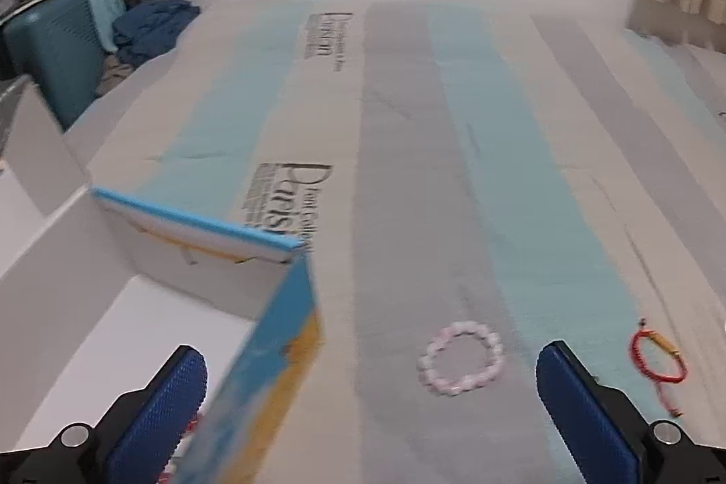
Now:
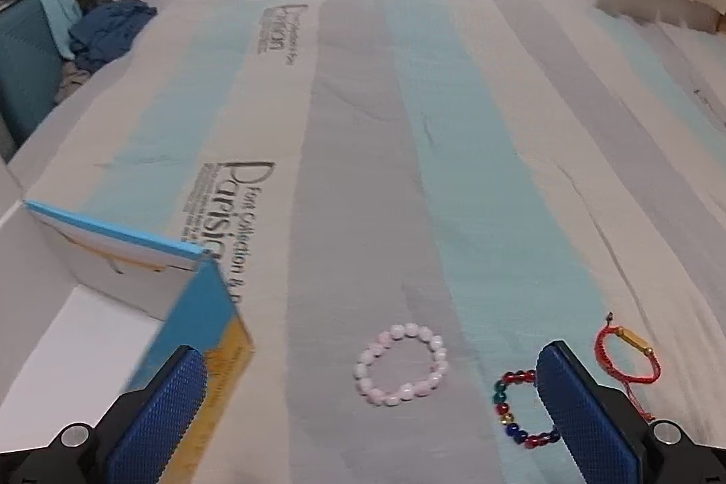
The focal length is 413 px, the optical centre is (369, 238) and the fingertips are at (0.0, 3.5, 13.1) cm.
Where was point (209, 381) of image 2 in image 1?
[284, 371]
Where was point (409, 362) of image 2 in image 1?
[467, 356]
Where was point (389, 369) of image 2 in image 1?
[450, 362]
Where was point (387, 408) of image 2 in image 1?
[449, 397]
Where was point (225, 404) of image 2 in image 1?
[295, 393]
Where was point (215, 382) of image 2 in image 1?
[291, 371]
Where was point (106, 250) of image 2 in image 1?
[182, 239]
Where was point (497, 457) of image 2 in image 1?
[546, 444]
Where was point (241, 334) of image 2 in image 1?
[314, 327]
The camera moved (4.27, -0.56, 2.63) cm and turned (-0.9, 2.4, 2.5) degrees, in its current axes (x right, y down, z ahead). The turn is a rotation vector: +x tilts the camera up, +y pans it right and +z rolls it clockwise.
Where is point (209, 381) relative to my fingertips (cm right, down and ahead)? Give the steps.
Same point in image 1: (284, 371)
Lens distortion: too large to triangulate
Estimated depth ≈ 25.4 cm
Right of the camera ≈ -10.9 cm
Down from the camera ≈ 9.8 cm
From the fingertips = (right, down, depth) - fingertips = (-10.9, 9.8, 25.4) - (0.0, 3.5, 13.1) = (-10.9, 6.3, 12.3) cm
Between the fingers? no
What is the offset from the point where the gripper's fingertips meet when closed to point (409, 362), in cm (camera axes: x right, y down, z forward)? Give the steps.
Same point in image 1: (467, 356)
Lens distortion: too large to triangulate
Estimated depth ≈ 31.5 cm
Right of the camera ≈ 3.1 cm
Down from the camera ≈ 9.8 cm
From the fingertips = (right, down, depth) - fingertips = (3.1, 9.8, 31.5) - (0.0, 3.5, 13.1) = (3.1, 6.3, 18.4) cm
Between the fingers? no
